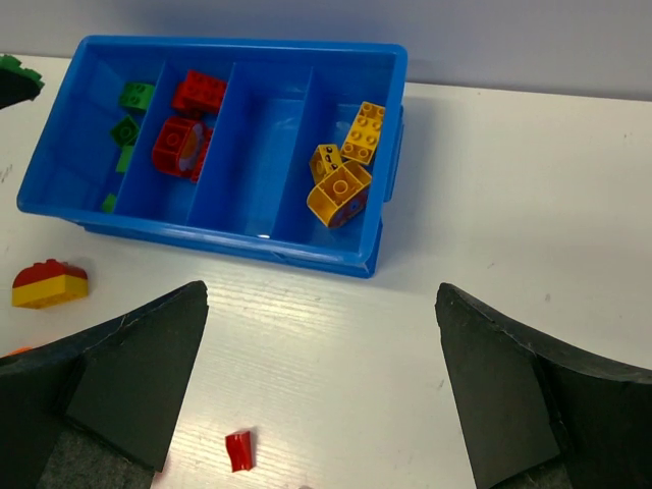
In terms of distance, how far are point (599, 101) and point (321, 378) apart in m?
0.379

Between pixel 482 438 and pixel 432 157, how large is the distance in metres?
0.337

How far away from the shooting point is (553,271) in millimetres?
354

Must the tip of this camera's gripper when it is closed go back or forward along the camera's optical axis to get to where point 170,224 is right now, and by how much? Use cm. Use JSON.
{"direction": "forward", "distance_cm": 18.8}

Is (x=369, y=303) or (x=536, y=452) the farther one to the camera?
(x=369, y=303)

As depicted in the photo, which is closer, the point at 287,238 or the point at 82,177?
the point at 287,238

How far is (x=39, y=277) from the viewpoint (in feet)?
1.362

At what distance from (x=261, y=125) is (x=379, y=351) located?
0.896ft

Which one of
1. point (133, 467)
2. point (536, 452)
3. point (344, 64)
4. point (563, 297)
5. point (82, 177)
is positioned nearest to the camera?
point (536, 452)

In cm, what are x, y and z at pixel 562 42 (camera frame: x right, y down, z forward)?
(20.0, -17.5, 34.5)

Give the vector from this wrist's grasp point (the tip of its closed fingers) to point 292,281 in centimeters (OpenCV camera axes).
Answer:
(-3.5, 2.0, 24.6)

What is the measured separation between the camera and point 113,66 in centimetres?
44.7

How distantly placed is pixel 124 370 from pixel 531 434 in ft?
0.293

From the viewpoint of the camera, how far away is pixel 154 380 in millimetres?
108

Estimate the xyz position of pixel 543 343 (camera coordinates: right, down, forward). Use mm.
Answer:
(46, 22, 88)

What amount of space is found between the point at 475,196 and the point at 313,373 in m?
0.228

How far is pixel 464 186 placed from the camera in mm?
390

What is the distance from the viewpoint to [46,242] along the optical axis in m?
0.464

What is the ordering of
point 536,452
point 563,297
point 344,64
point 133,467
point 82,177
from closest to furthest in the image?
point 536,452
point 133,467
point 563,297
point 344,64
point 82,177

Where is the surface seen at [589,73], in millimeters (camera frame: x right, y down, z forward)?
(240, -158, 371)

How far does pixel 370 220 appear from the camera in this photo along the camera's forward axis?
309mm

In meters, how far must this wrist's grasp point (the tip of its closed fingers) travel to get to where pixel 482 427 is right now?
0.070

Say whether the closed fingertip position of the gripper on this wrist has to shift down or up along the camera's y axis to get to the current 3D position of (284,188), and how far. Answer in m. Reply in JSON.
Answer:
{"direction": "up", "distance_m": 0.066}

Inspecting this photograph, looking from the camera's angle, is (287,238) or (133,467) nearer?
(133,467)

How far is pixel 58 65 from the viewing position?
539 mm

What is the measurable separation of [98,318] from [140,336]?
38.7cm

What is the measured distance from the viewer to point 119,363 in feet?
0.300
